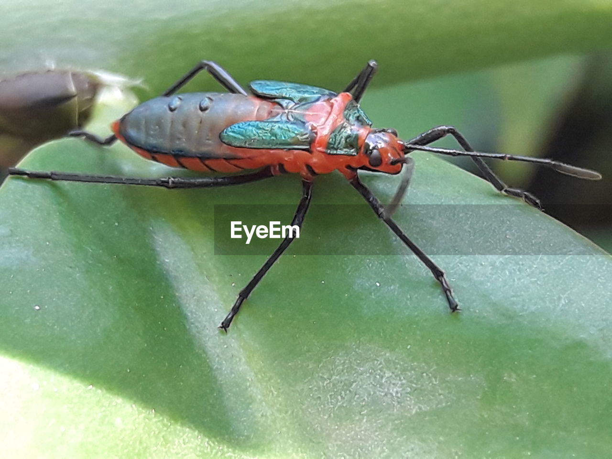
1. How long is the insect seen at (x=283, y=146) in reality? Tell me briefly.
About 3.0 cm, I think.
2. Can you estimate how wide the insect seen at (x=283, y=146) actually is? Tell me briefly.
1.3 cm or so.
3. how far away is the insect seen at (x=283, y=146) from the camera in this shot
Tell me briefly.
Depth: 4.4 cm.
